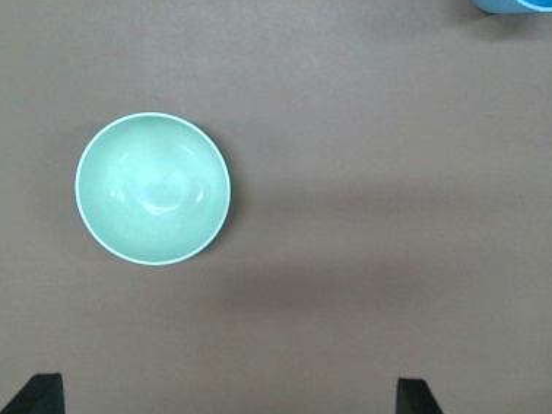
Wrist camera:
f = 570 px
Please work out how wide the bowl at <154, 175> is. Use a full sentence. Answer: The real width of the bowl at <154, 175> is roughly 13.8 cm.
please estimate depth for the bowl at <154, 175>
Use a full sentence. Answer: In this image, the depth of the bowl at <154, 175> is roughly 53.2 cm.
